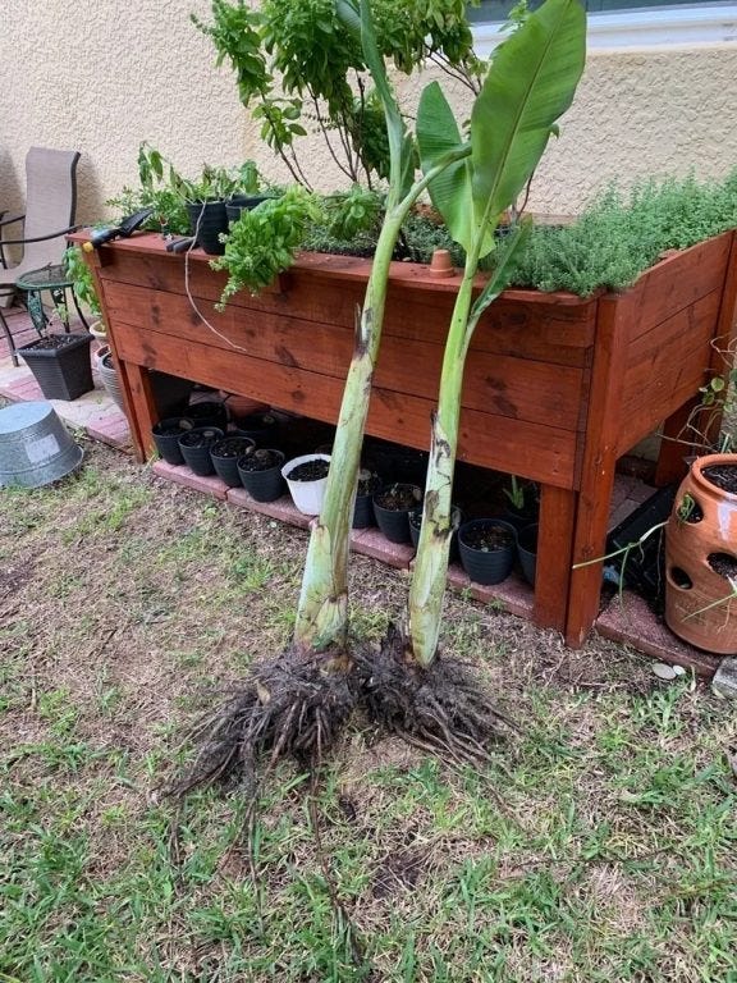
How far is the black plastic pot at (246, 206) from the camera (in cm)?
293.9
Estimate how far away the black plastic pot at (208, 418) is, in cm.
403.9
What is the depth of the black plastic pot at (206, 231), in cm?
281.2
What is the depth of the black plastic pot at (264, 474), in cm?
336.1
